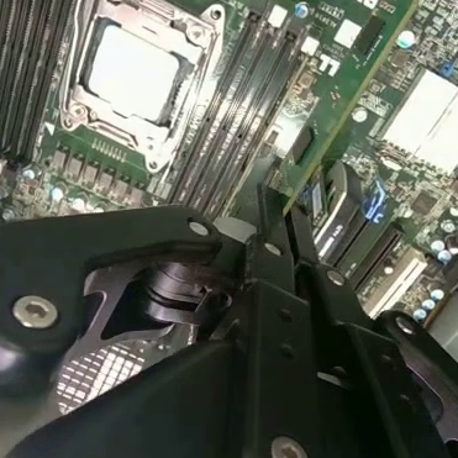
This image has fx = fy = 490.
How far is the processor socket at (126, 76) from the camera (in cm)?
27.7
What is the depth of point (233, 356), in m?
0.09
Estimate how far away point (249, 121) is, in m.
0.28
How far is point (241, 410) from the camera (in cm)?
6.9
